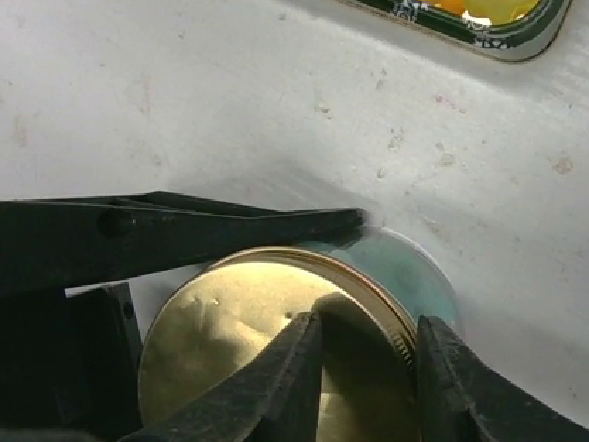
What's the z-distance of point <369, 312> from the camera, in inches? 5.7
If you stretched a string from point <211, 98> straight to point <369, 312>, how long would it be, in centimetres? 11.6
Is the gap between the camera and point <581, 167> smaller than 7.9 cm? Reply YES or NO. NO
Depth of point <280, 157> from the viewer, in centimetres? 22.0
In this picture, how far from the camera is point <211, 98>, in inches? 9.0
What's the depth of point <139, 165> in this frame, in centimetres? 24.4
